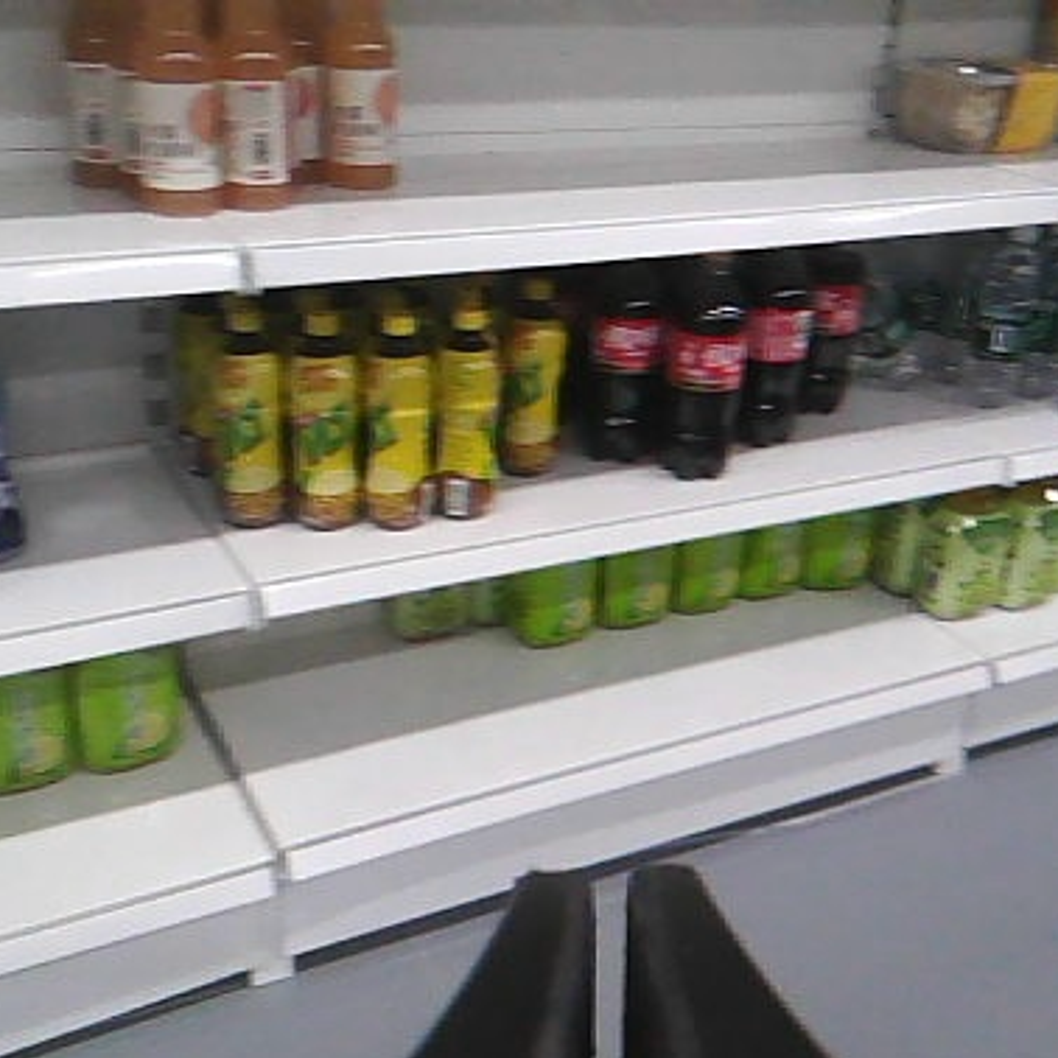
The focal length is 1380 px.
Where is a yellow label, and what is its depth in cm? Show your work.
Position in the image: (247, 376)
Edge pixels: (250, 356), (250, 494)
Size in pixels = 494 − 356 = 138 px
Physical size ≈ 12.8 cm
Depth = focal length × physical size ÷ size in pixels = 1380 × 12.8 ÷ 138 = 128.0 cm
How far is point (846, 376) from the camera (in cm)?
160.8
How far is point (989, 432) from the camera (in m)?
1.65
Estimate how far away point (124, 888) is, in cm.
127.0
